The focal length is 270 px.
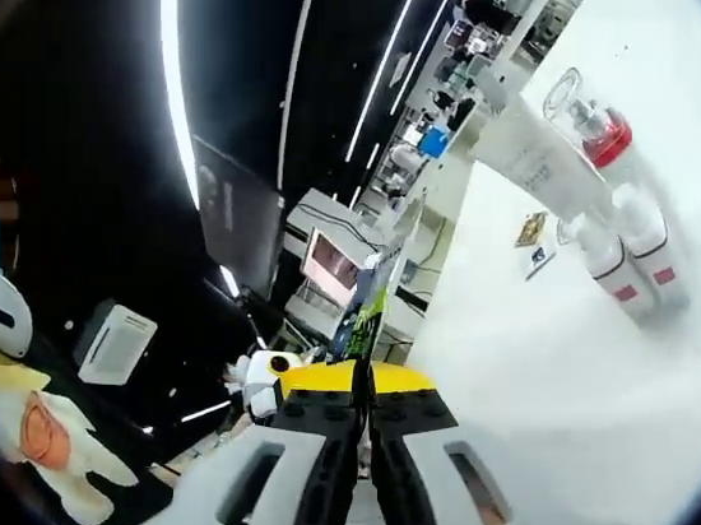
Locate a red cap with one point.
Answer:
(612, 144)

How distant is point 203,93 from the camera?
5.840ft

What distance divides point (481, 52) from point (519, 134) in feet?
16.568

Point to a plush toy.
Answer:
(36, 437)

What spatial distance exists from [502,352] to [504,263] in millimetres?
178

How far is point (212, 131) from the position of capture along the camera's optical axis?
7.249 feet

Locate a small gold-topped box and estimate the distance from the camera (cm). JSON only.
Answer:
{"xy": [532, 228], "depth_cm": 35.9}

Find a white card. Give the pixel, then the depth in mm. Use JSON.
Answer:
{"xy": [541, 260], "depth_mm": 302}

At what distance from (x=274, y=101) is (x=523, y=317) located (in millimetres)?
3267

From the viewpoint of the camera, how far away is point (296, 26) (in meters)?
1.964

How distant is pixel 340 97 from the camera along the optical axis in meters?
3.807

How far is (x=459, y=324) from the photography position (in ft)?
1.494

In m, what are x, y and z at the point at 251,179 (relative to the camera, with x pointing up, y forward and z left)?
(0.201, 0.608, 0.244)

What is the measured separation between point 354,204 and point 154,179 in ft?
14.888

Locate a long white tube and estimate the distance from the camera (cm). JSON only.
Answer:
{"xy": [528, 156], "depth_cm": 13.6}

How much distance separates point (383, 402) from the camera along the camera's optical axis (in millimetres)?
79

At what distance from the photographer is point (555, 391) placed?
0.570 ft

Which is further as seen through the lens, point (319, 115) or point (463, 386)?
point (319, 115)

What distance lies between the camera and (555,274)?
0.856 ft

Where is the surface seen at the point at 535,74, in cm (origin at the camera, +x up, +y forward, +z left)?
(67.7, 62.4, -67.1)

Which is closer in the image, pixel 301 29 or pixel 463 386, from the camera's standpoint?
pixel 463 386

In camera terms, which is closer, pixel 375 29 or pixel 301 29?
pixel 301 29
